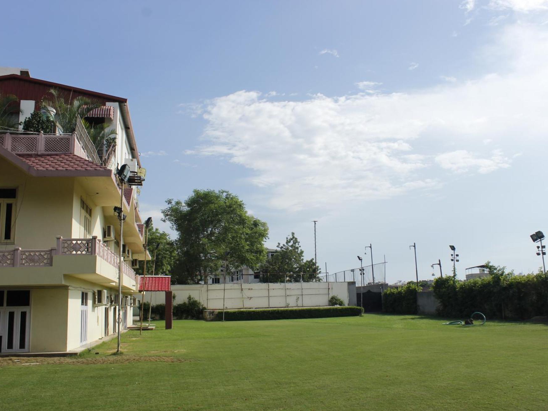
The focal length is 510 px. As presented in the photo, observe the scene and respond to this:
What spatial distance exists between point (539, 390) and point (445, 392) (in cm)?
175

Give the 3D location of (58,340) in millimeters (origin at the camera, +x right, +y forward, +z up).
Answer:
(-7751, 18366, -4879)

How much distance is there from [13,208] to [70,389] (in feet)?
34.4

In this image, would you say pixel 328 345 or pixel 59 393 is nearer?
pixel 59 393

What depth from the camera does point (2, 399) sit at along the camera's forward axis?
390 inches

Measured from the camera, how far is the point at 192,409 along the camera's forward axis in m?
8.79

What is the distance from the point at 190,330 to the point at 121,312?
1034cm

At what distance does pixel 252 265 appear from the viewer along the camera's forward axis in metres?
70.8

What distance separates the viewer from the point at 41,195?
19180 mm

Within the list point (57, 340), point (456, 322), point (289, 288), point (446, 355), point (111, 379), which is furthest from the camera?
point (289, 288)

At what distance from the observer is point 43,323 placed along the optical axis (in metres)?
18.4

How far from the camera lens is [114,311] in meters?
33.1

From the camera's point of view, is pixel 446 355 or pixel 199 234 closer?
pixel 446 355

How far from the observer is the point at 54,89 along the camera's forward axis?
3737 cm

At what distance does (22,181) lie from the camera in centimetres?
1920

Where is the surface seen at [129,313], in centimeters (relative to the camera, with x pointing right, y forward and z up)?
(-1280, 4527, -958)

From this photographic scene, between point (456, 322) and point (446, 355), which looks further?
point (456, 322)

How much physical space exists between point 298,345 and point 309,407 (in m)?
11.1

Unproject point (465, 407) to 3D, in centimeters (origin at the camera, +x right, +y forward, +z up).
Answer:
(325, 860, -343)

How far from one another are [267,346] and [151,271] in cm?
4990

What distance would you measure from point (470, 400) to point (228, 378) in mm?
5490

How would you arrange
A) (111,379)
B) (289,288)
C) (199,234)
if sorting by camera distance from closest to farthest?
(111,379)
(289,288)
(199,234)

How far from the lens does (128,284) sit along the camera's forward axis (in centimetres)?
3197
